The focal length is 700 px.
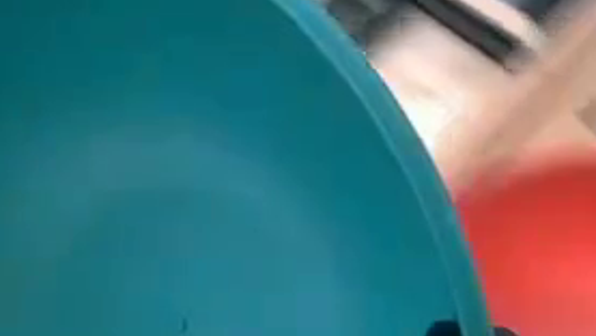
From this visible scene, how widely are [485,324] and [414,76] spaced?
1.658 feet

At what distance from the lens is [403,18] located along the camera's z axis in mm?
602

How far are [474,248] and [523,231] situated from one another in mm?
19

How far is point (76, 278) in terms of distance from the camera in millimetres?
153

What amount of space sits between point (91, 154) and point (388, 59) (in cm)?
46.9

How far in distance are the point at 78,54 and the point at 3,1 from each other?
14 millimetres

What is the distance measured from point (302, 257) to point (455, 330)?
39mm

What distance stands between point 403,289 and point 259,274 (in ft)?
0.110

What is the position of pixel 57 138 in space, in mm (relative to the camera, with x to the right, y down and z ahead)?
(-46, -5, 146)

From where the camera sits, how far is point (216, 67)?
0.123m

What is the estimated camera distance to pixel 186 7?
0.384 ft

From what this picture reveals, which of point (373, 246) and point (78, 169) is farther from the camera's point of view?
point (78, 169)

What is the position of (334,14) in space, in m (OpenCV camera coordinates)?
(0.035, -0.134, 0.631)

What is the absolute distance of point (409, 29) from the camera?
0.597 m

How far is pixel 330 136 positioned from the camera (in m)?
0.116

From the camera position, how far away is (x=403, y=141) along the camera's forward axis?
3.32 inches

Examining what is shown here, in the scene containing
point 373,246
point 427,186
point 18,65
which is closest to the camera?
point 427,186

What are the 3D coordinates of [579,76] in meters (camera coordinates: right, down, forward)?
(0.133, -0.044, 0.318)

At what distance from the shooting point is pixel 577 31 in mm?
330

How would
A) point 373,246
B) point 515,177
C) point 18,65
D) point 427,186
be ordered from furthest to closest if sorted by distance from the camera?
point 515,177
point 18,65
point 373,246
point 427,186

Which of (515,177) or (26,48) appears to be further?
(515,177)

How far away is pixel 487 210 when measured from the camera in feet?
0.755

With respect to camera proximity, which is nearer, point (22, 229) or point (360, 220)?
point (360, 220)
